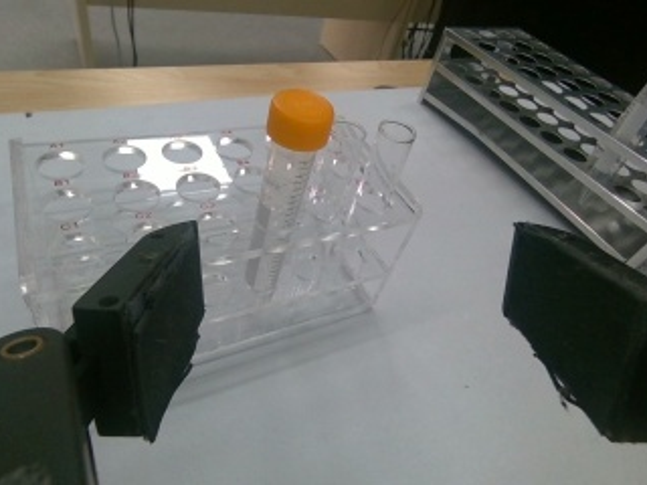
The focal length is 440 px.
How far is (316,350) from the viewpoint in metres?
0.218

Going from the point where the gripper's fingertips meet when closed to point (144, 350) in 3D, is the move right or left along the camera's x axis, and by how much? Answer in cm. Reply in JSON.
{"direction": "left", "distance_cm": 3.3}

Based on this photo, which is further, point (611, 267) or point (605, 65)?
point (605, 65)

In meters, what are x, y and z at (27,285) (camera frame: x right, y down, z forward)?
(-0.089, 0.013, 0.128)

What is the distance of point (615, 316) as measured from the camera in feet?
0.238

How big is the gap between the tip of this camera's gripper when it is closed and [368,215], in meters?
0.080

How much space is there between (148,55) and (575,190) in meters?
1.884

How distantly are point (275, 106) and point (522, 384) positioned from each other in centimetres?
19.3

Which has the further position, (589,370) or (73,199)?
(73,199)

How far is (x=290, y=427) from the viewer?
0.188 metres

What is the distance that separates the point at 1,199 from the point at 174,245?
220 mm

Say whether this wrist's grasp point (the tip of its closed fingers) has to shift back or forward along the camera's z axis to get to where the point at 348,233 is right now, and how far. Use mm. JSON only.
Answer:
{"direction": "forward", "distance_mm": 71}

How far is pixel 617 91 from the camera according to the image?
1.205ft

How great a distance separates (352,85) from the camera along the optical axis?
1.585ft

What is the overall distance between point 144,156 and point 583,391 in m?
0.172

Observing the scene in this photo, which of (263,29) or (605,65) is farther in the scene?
(263,29)

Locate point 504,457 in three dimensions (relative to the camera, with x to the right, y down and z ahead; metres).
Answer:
(0.082, 0.098, 0.202)

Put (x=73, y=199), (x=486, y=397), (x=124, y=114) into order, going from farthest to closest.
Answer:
(x=124, y=114)
(x=486, y=397)
(x=73, y=199)

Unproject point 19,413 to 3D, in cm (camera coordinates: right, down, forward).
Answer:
(-3.5, 2.0, 4.9)

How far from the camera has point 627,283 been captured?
0.072 meters

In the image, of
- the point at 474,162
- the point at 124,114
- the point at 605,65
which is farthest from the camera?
the point at 605,65

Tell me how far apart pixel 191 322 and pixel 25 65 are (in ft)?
6.343

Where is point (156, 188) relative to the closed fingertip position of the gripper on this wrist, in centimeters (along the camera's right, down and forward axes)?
(-7.2, -2.3, 5.9)

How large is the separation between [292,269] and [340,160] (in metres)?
0.058

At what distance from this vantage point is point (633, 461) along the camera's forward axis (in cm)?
21.6

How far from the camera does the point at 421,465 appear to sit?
7.49 inches

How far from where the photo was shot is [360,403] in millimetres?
204
